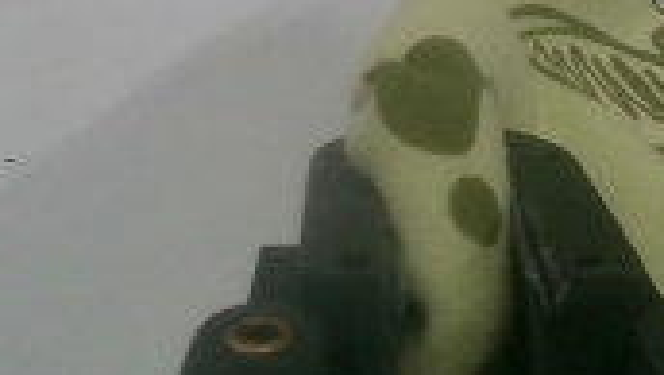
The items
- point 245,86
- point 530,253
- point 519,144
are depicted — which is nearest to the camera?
point 530,253

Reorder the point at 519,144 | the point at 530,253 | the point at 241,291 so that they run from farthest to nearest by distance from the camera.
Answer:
1. the point at 241,291
2. the point at 519,144
3. the point at 530,253

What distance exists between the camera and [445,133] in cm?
10.5

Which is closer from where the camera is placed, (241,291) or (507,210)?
(507,210)

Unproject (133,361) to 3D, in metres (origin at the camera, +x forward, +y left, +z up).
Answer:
(0.146, 0.034, -0.030)

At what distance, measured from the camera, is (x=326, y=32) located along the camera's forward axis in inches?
7.83

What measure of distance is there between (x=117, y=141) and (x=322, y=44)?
55 mm

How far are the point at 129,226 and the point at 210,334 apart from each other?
0.09 meters

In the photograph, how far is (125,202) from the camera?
0.16 metres

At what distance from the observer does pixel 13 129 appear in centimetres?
16.4

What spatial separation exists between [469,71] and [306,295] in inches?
2.05

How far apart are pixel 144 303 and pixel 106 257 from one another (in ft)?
0.04

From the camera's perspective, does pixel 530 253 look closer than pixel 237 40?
Yes

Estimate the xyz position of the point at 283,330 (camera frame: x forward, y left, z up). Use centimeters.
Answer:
(7.2, 0.4, -1.2)

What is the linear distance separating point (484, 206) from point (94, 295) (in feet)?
0.27

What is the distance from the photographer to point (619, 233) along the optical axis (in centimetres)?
8.5

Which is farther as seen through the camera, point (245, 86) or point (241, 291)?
point (245, 86)

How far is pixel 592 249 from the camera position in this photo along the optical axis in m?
0.08

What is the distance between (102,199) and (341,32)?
0.238 ft

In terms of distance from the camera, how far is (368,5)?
209 mm

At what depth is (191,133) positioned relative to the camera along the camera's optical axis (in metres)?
0.17

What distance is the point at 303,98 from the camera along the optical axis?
7.34 inches

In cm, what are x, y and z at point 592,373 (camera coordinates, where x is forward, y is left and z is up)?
(7.8, -2.4, -1.7)
